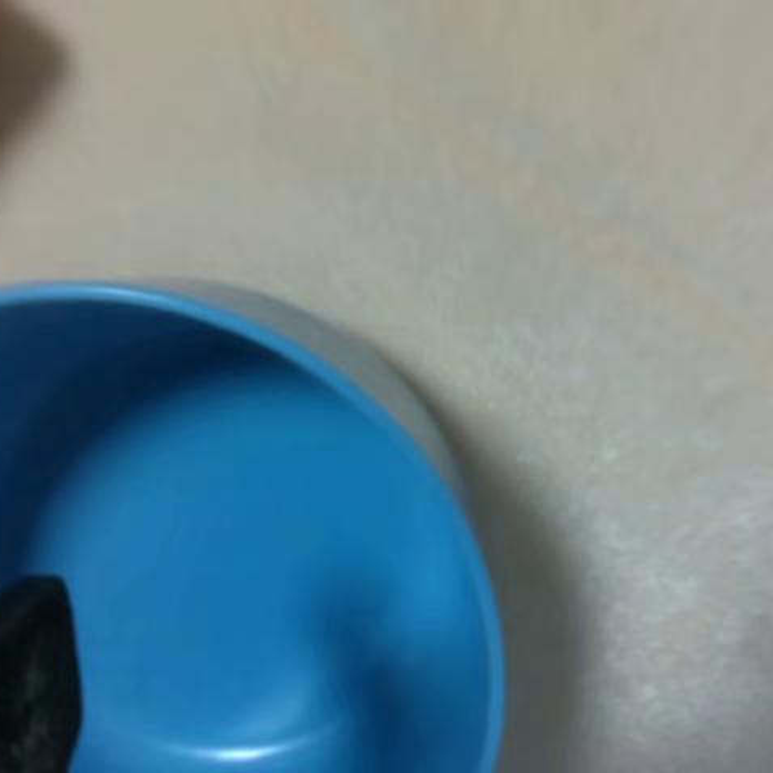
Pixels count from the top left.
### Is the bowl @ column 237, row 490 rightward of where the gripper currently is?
Nope.

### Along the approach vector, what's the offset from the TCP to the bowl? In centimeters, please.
Approx. 7.1 centimetres.

